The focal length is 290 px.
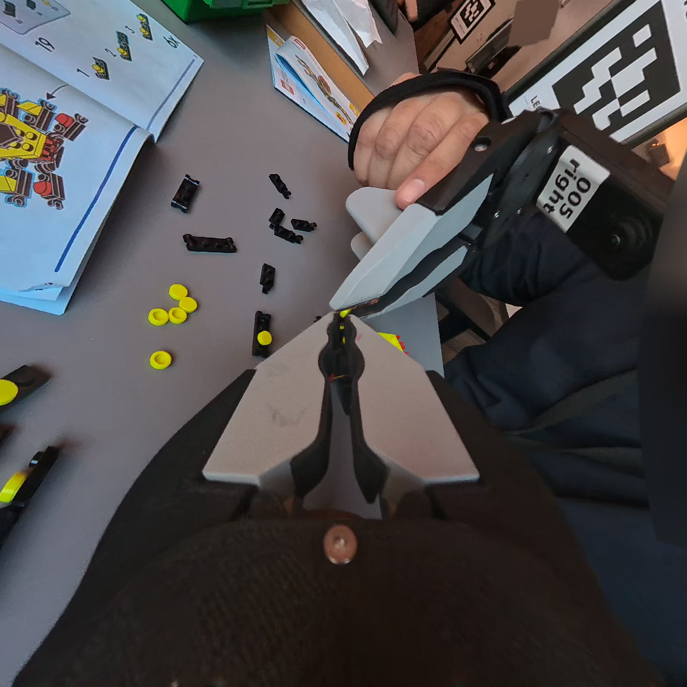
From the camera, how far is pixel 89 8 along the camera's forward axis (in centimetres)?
18.5

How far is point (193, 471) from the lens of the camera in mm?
66

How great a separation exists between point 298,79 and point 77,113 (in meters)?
0.30

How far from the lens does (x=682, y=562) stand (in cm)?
18.8

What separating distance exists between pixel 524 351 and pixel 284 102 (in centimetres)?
37.4

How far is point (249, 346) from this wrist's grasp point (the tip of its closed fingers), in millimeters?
56

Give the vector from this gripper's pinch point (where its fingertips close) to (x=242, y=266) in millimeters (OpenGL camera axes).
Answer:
(-64, 34, -30)

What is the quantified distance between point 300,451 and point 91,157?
16.2 centimetres

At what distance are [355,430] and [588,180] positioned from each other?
0.19m

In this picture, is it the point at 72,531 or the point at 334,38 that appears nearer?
the point at 72,531

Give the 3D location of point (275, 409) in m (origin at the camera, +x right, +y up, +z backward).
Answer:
(-0.019, -0.019, -0.081)

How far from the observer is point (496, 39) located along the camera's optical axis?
1.88 metres

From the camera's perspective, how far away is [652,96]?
0.53 m

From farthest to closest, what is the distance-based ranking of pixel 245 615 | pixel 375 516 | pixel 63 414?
pixel 375 516 > pixel 63 414 > pixel 245 615

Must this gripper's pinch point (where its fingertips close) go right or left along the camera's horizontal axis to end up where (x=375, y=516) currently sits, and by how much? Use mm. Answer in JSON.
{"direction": "right", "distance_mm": 19}

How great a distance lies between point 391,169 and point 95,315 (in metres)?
0.17

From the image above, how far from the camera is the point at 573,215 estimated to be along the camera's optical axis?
17.3 centimetres

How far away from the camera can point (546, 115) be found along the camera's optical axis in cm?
14.9

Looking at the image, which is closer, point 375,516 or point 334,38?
point 375,516

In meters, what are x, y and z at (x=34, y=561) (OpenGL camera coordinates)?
(-0.093, -0.066, -0.087)

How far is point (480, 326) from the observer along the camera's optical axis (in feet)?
1.75

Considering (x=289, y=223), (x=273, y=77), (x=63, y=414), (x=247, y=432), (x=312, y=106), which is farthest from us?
(x=312, y=106)

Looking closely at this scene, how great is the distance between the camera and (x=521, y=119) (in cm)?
13.8

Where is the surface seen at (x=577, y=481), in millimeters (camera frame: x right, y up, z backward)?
(201, -119, -248)

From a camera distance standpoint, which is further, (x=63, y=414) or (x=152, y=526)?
(x=63, y=414)

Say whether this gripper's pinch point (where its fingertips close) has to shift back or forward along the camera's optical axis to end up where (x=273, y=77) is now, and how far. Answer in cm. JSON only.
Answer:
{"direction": "forward", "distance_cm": 15.5}

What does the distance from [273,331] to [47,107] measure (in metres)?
0.14
